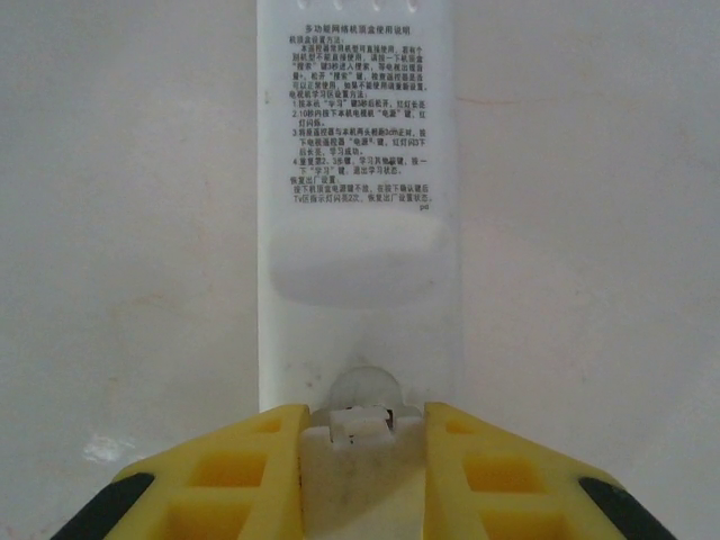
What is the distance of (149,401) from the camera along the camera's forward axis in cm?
10.9

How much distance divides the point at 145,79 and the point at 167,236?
0.136ft

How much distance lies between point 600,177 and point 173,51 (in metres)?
0.122

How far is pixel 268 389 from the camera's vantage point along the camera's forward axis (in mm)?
98

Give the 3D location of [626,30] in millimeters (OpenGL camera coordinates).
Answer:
(79, 71, -129)

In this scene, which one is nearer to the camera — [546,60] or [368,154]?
[368,154]

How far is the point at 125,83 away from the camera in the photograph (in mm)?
113

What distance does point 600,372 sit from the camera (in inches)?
4.82

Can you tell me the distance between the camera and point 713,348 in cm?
12.7

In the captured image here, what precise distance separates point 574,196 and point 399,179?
57mm

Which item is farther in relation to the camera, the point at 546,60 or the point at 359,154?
the point at 546,60

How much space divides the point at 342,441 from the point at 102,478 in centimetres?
6.5

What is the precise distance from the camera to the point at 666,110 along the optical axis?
0.424ft

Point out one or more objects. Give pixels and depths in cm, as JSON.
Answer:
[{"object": "remote", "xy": [359, 226], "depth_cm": 10.0}]

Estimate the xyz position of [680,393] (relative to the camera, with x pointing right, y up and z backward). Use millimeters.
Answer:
(92, -35, -125)

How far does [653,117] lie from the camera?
0.129 m

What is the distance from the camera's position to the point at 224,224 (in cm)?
11.4
